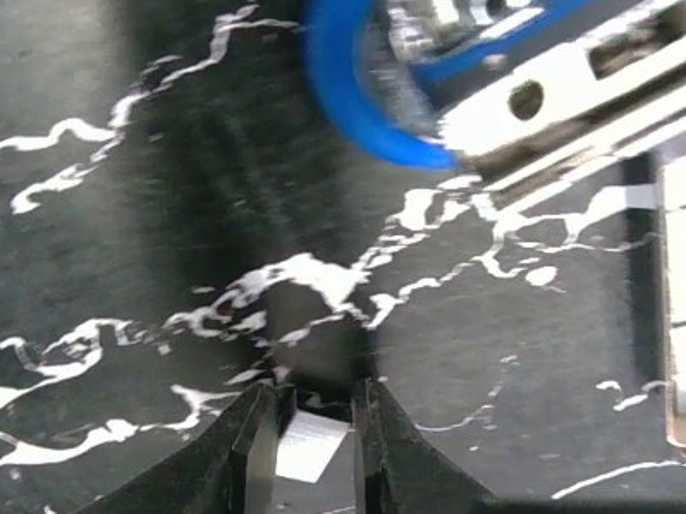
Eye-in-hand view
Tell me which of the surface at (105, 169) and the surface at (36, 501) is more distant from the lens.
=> the surface at (36, 501)
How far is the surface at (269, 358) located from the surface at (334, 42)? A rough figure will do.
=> about 65 mm
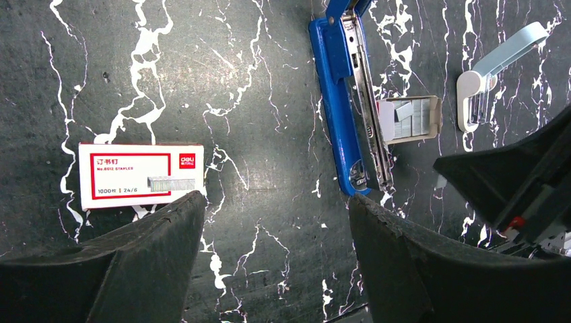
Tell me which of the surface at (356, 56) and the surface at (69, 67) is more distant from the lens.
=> the surface at (356, 56)
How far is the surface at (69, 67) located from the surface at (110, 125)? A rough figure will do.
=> about 38 mm
